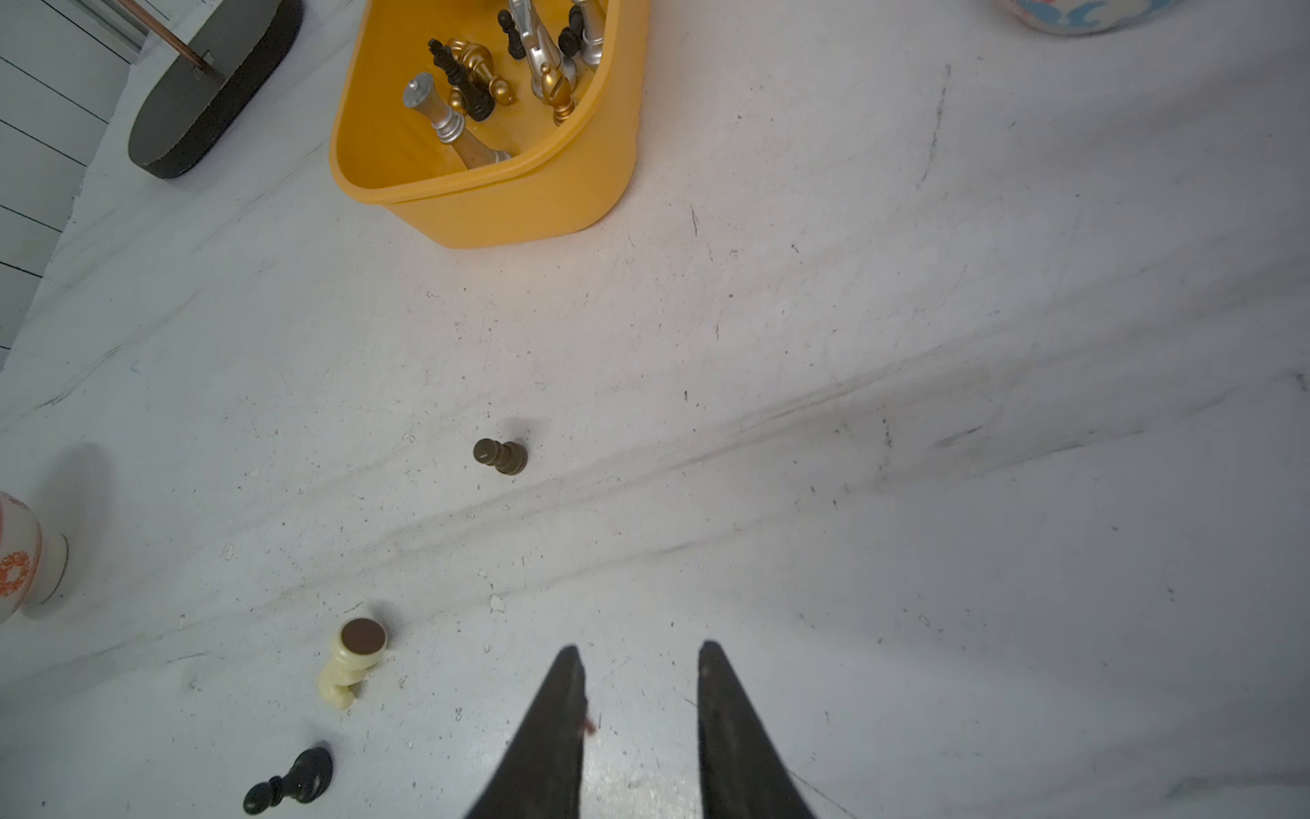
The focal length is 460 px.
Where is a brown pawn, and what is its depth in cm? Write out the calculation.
Position in the image: (501, 455)
Opposite edges: (473, 449), (526, 462)
Apparent size = sqrt((526 - 473)^2 + (462 - 449)^2) = 55 px
Physical size: about 2.7 cm
Distance from the camera = focal length * physical size / apparent size = 460 * 2.7 / 55 = 22.6 cm
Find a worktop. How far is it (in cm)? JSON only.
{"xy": [921, 354], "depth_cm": 18.4}
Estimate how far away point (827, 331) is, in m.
0.20
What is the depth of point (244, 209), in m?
0.38
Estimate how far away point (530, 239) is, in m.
0.26
